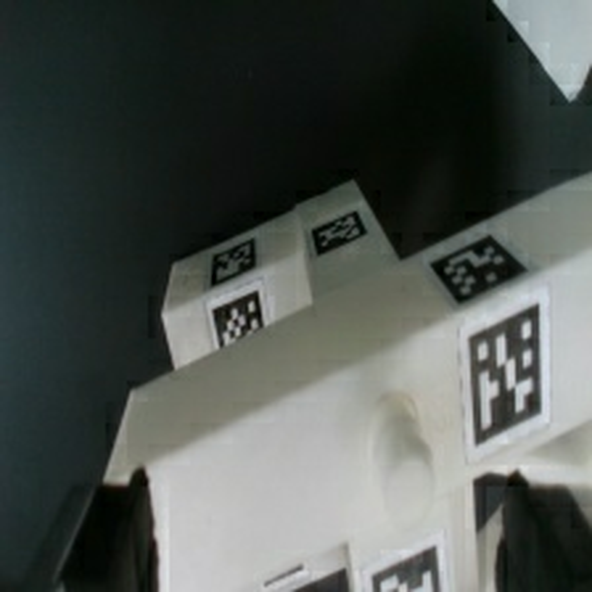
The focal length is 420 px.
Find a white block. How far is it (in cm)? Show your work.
Position in the image: (366, 249)
Opposite edges: (309, 249), (377, 220)
Size in pixels = sqrt((377 - 309)^2 + (249 - 220)^2) = 74 px
True size: about 2.8 cm
Depth = focal length * true size / size in pixels = 420 * 2.8 / 74 = 15.9 cm
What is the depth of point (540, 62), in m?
0.20
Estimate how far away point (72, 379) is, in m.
0.21
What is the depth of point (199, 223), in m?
0.20
